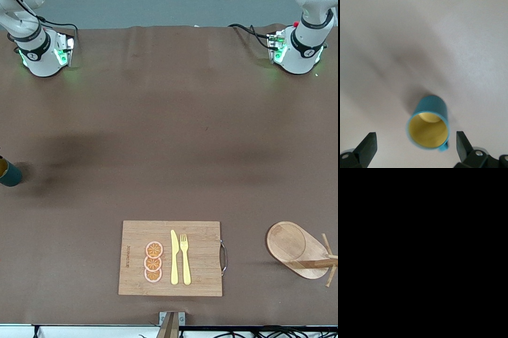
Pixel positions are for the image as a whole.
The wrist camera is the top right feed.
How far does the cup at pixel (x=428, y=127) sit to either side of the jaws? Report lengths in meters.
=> 0.019 meters to the right
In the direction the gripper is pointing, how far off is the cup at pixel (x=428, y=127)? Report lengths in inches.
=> 5.8 inches
